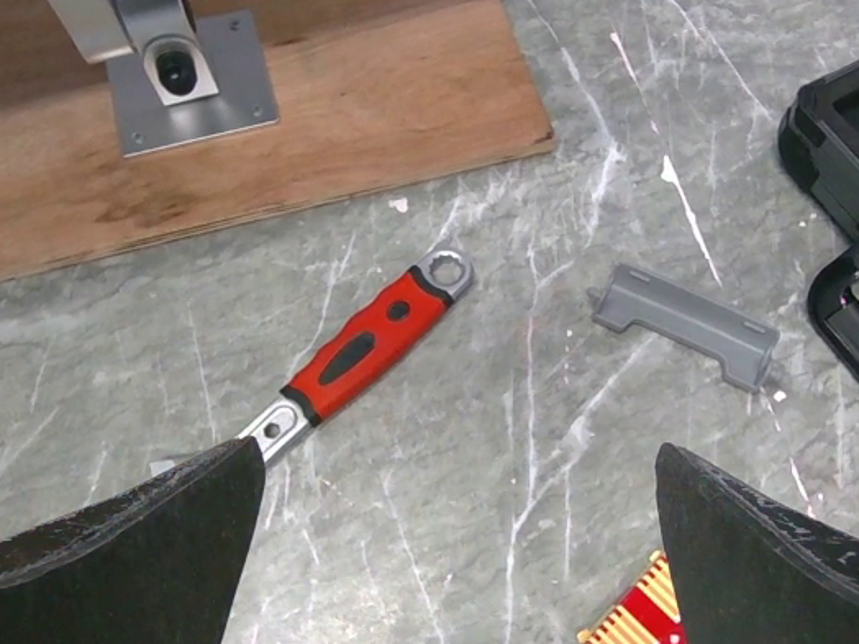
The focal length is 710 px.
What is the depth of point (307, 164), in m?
0.447
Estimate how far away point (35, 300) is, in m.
0.421
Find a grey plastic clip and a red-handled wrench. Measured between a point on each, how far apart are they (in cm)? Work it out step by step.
Grey plastic clip: at (643, 300), depth ≈ 42.4 cm
Red-handled wrench: at (397, 320), depth ≈ 40.6 cm
Offset in the image plane ≈ 14.6 cm
Depth offset = 42.4 - 40.6 = 1.8 cm
Straight-line distance = sqrt(offset in the image plane^2 + depth offset^2) = sqrt(14.6^2 + 1.8^2) = 14.7 cm
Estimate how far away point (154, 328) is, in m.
0.416
